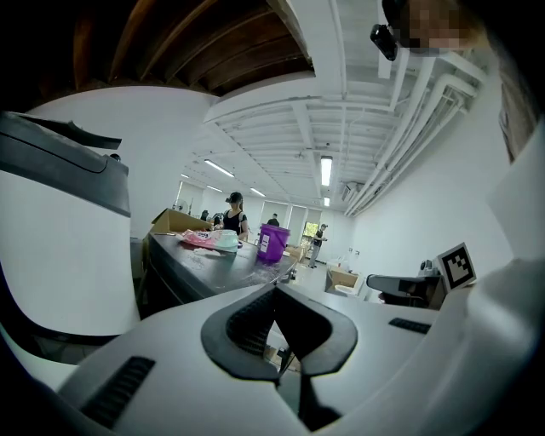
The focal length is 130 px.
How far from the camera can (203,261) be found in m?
0.379

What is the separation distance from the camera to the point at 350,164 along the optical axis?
2.368 meters

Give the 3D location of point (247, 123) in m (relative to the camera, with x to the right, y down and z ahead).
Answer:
(-0.430, -1.717, 1.931)

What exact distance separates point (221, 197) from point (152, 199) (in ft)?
11.759

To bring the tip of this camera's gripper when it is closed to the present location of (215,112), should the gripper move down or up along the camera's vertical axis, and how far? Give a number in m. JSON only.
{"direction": "up", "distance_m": 1.619}

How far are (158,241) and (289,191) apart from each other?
14.280 ft

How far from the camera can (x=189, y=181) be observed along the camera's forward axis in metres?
3.936

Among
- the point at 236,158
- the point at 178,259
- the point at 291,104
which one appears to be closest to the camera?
the point at 178,259

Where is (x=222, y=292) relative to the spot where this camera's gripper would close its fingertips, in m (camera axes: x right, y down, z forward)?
(-0.113, 0.102, 0.136)

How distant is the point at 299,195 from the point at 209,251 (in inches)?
165.42

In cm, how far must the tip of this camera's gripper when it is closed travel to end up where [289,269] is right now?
46.8

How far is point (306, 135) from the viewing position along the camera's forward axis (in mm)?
1682

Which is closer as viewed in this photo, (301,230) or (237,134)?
(237,134)

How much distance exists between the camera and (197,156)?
3.425 m

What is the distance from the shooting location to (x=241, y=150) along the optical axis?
282.2 cm

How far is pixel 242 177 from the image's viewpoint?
436.5 cm

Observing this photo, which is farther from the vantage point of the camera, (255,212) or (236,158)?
(255,212)

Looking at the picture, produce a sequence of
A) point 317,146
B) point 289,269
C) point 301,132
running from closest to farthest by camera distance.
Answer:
point 289,269 < point 301,132 < point 317,146

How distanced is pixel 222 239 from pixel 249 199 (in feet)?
14.341

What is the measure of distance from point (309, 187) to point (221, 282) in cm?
436.4

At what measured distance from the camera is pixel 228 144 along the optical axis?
251.0cm

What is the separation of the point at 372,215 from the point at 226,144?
155.88 inches

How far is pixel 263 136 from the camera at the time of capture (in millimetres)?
2256

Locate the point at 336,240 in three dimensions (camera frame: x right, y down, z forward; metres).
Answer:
(2.347, 0.731, 4.342)

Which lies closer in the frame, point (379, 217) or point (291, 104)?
point (291, 104)

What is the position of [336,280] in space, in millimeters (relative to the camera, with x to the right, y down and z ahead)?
(1361, 1265, 2394)

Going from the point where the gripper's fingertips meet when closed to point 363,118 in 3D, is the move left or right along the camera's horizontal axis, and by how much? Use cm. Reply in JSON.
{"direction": "right", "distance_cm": 118.9}
